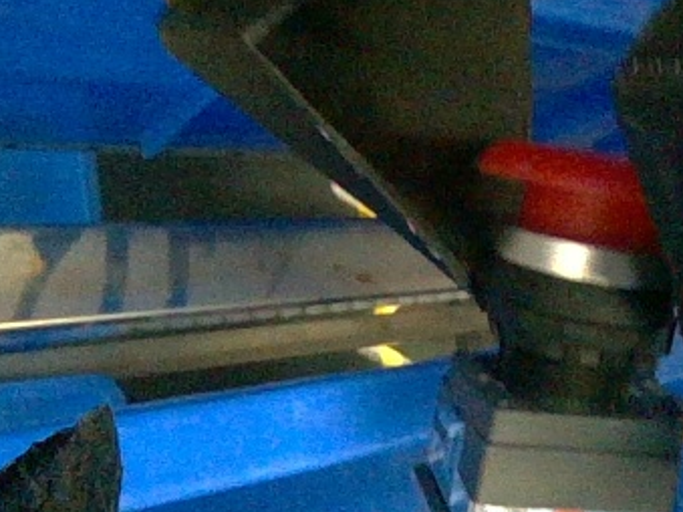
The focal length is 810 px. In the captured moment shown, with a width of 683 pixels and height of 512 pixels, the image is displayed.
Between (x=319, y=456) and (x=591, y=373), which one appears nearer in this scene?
(x=591, y=373)

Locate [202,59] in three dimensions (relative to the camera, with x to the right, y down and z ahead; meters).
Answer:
(-0.022, -0.031, 0.128)

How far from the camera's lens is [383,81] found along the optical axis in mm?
129

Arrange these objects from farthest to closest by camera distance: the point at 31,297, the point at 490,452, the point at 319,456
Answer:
the point at 31,297 > the point at 319,456 > the point at 490,452

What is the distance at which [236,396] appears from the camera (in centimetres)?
15.5

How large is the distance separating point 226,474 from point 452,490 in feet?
0.15

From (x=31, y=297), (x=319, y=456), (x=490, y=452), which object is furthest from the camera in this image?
(x=31, y=297)

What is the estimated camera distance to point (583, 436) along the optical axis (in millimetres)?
111

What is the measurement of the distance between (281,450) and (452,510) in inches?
1.75

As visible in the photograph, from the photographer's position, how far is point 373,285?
370 millimetres

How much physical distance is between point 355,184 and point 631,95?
6.1 centimetres

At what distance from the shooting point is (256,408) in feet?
0.51

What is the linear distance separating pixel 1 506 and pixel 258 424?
7.6 centimetres

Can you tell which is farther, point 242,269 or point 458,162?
point 242,269

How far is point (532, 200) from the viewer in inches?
4.67

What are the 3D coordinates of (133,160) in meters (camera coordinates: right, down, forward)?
(-0.085, -0.039, 0.333)

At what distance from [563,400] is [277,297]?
9.29 inches

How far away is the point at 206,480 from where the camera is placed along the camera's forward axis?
14.8cm

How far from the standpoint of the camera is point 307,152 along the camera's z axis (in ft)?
0.44

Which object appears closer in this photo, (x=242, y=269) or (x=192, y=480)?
(x=192, y=480)

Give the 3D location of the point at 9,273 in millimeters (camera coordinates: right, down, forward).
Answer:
(-114, 6, 280)

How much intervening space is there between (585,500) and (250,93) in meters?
0.08

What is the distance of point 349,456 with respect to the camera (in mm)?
161
